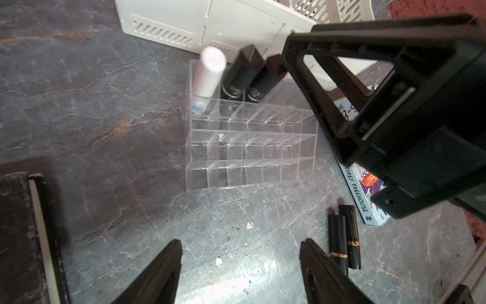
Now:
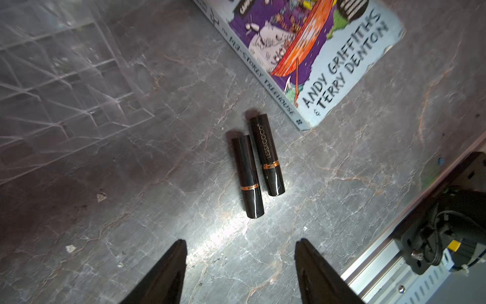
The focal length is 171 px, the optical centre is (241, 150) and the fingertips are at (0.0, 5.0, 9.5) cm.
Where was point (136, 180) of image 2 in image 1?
[272, 222]
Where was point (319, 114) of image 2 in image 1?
[383, 218]
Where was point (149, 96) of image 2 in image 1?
[291, 167]
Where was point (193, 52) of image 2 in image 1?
[317, 152]
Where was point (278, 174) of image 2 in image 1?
[358, 253]
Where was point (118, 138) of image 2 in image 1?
[270, 187]
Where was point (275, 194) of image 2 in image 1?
[354, 267]
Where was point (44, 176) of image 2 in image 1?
[224, 196]
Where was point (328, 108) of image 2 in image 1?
[387, 216]
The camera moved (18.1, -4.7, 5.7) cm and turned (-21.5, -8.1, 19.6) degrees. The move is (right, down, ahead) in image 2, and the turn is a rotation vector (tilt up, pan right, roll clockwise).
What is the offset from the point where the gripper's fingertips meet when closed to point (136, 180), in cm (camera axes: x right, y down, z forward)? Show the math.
Same point in image 1: (272, 222)
Lens distortion: small
With the camera's turn undone = (272, 222) rotated by (21.5, 8.1, -19.6) degrees = (306, 139)
Parallax in x = 306 - 136 = 170 px
Pixels from centre = 306 - 241 = 65 px
Depth = (focal length · move right - pixels from centre · move ahead) / parallax = (171 · 18.1 - 65 · 5.7) / 170 = (3095.1 - 370.5) / 170 = 2724.6 / 170 = 16.0 cm
Right of the camera ≈ -9.7 cm
Down from the camera ≈ 2.6 cm
From the fingertips = (right, down, depth) - fingertips = (-9.7, 2.6, 16.0) - (0.0, 5.0, 9.5) = (-9.7, -2.4, 6.5) cm
If I closed now, would that point be between the fingertips? no
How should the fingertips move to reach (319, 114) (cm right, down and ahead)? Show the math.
Same point in image 1: (383, 218)
Lens distortion: small
With the camera's turn undone = (383, 218) rotated by (21.5, 8.1, -19.6) degrees = (431, 96)
Parallax in x = 431 - 319 = 112 px
Pixels from centre = 431 - 241 = 190 px
Depth = (focal length · move right - pixels from centre · move ahead) / parallax = (171 · 18.1 - 190 · 5.7) / 112 = (3095.1 - 1083) / 112 = 2012.1 / 112 = 18.0 cm
Right of the camera ≈ 8.3 cm
Down from the camera ≈ -3.6 cm
From the fingertips = (right, down, depth) - fingertips = (8.3, -3.6, 18.0) - (0.0, 5.0, 9.5) = (8.3, -8.6, 8.5) cm
If I closed now, would that point be between the fingertips? no
